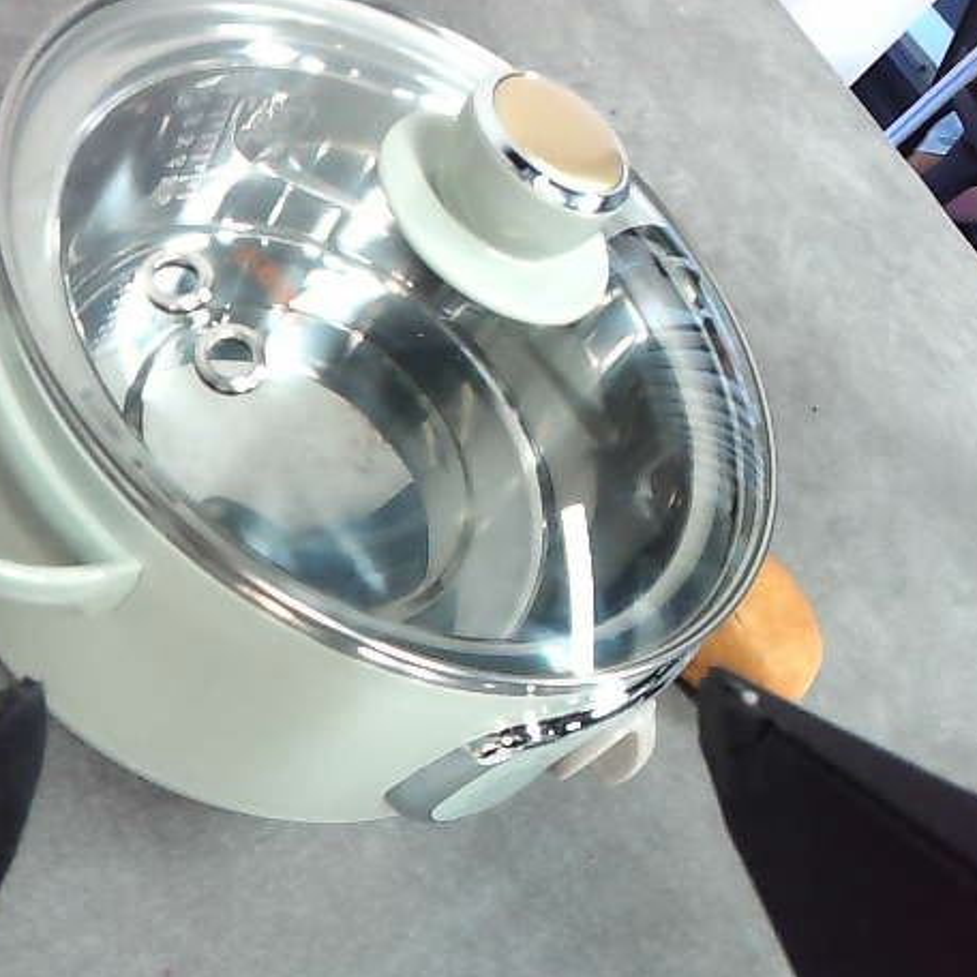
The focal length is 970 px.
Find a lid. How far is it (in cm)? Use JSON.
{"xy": [483, 498], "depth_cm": 38.6}
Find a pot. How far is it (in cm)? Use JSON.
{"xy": [346, 444], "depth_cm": 39.5}
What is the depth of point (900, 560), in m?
0.570
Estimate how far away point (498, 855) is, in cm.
36.0
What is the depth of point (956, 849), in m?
0.085
